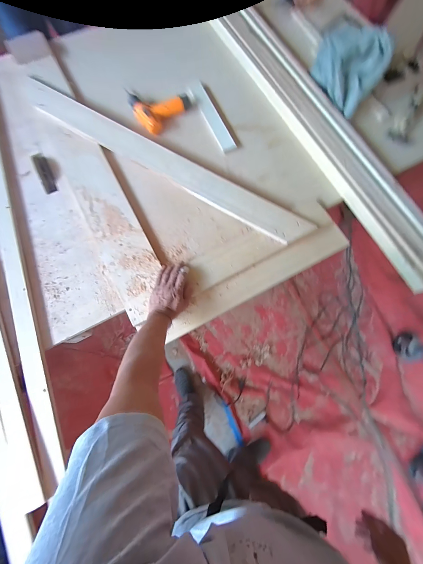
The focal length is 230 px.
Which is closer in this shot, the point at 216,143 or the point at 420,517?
the point at 216,143

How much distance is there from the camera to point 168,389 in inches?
52.99

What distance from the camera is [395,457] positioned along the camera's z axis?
1.223 metres

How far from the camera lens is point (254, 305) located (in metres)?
1.489

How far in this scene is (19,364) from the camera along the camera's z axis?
0.635 metres

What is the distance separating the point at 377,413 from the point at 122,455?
1662 millimetres

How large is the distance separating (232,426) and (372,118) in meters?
1.568

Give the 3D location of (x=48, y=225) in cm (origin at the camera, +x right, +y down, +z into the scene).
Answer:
(-53.2, -18.5, 75.5)

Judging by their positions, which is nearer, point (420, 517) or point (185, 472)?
point (185, 472)

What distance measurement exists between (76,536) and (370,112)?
1.317 metres

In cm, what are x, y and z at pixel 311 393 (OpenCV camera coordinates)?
(58.3, 64.6, 134.8)

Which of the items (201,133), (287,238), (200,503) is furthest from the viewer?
(201,133)

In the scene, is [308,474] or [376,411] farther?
[376,411]

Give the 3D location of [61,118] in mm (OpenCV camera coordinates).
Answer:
(-525, -570, 811)

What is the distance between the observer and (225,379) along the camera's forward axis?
134.0 cm

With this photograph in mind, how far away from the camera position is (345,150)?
79.0 centimetres

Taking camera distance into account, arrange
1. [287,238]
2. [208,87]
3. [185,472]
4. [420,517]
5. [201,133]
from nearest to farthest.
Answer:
[185,472] < [287,238] < [201,133] < [208,87] < [420,517]

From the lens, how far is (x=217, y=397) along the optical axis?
4.374 ft

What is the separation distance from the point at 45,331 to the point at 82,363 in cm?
84.7

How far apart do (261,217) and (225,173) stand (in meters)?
0.221

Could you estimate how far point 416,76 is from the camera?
89.1 cm

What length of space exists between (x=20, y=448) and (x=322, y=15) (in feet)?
6.392

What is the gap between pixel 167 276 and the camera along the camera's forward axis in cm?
67.7
